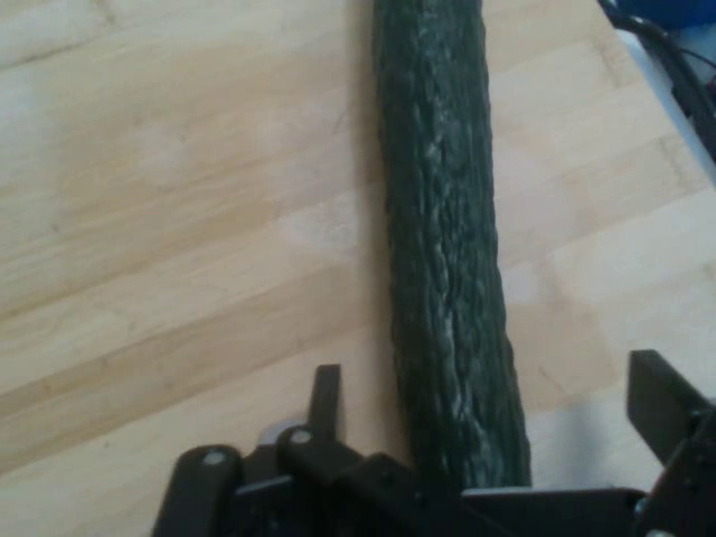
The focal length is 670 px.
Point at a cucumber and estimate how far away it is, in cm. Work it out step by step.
Location: (455, 375)
Edge pixels: (390, 249), (496, 237)
Apparent span = √((496 - 390)² + (249 - 237)²) = 107 px
True span ≈ 3.2 cm
Depth = focal length × true span / apparent span = 670 × 3.2 / 107 = 20.0 cm
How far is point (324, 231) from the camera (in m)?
0.228
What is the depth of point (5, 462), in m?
0.203
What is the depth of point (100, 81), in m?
0.241
